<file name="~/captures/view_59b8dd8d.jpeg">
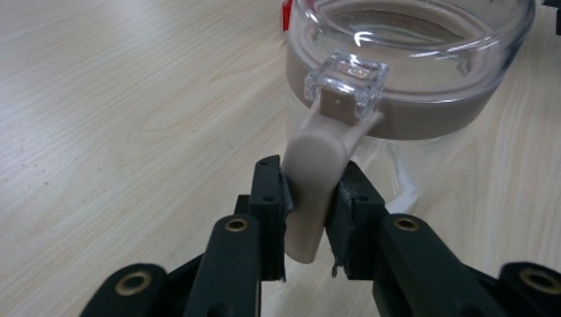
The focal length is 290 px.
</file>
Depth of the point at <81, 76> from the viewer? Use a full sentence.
The camera sees the point at <81, 76> at a depth of 25.3 centimeters.
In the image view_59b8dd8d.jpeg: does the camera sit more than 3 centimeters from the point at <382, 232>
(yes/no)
yes
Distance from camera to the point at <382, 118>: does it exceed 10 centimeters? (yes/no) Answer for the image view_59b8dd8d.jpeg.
no
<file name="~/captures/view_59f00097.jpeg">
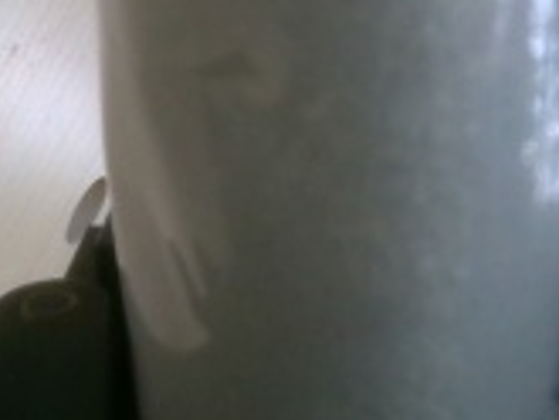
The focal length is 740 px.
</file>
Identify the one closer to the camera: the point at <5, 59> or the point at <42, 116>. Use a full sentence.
Comparing the point at <5, 59> with the point at <42, 116>, the nearer to the camera is the point at <5, 59>.
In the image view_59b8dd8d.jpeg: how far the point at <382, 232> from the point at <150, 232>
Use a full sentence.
Going straight from the point at <382, 232> to the point at <150, 232> covers 13.4 centimeters.
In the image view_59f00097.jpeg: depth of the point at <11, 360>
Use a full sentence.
Measured from the camera, the point at <11, 360> is 7.0 centimeters away.
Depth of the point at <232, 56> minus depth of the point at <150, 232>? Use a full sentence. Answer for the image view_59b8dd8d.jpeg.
The distance from the camera to the point at <232, 56> exceeds that to the point at <150, 232> by 11.4 centimeters.
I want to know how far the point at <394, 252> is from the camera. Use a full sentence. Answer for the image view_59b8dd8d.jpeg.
The range from the camera to the point at <394, 252> is 6.1 centimeters.
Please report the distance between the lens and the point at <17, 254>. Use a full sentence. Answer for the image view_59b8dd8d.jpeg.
By my estimate, the point at <17, 254> is 15.1 centimeters from the camera.
